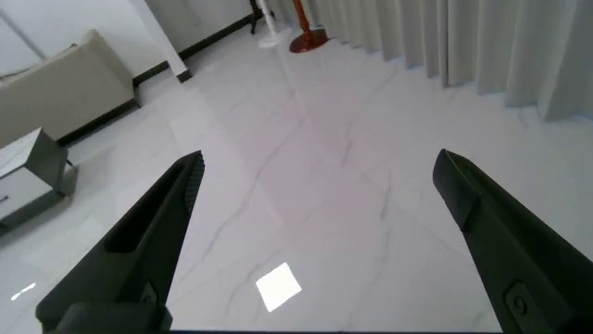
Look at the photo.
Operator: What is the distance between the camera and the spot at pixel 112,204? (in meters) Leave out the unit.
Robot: 1.91
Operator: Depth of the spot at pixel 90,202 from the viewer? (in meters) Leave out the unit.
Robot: 2.02
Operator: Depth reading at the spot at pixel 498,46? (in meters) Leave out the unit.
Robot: 1.33
